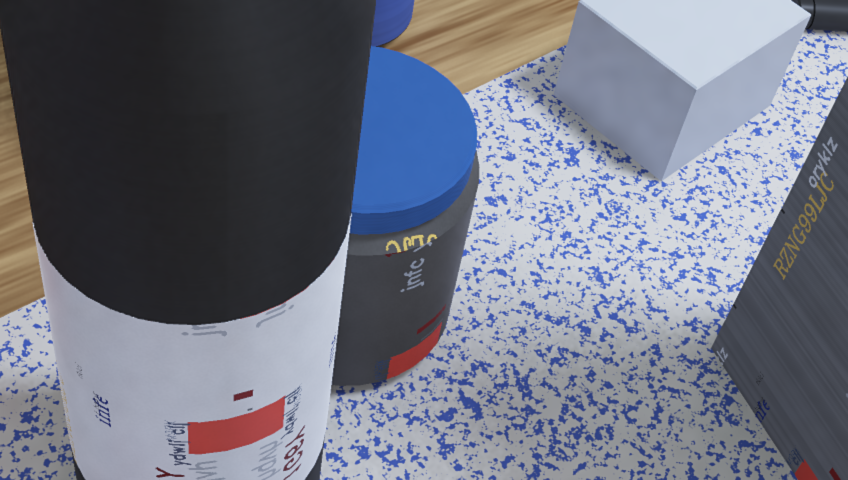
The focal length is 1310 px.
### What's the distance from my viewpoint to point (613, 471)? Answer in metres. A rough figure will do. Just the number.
0.51

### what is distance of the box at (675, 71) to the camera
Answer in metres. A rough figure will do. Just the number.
0.57

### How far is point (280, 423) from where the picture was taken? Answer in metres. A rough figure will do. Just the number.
0.40

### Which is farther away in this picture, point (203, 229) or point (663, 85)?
point (663, 85)

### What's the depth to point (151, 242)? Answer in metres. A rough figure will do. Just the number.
0.31

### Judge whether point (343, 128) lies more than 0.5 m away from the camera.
no

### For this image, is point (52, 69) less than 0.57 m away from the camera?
yes

